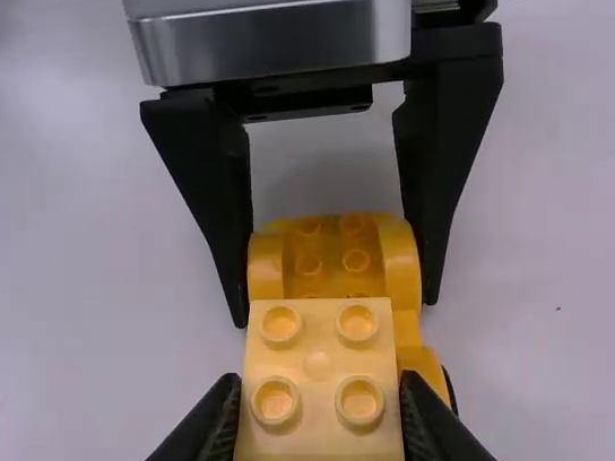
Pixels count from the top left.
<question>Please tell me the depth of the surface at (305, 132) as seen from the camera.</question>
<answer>226 millimetres</answer>
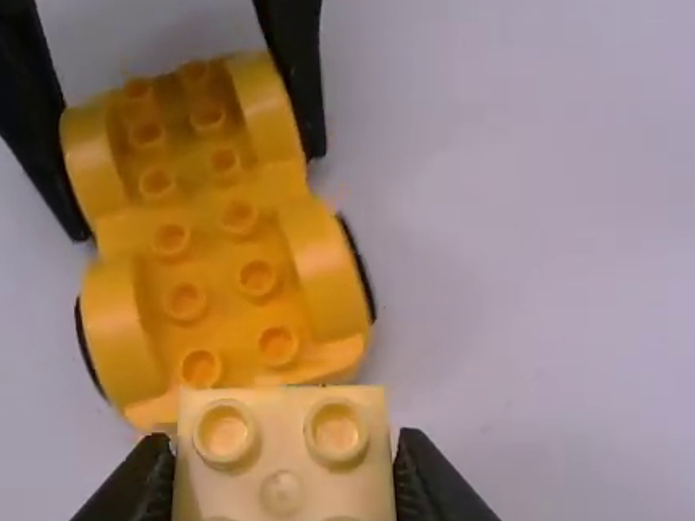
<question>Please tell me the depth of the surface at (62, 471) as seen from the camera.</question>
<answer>138 millimetres</answer>
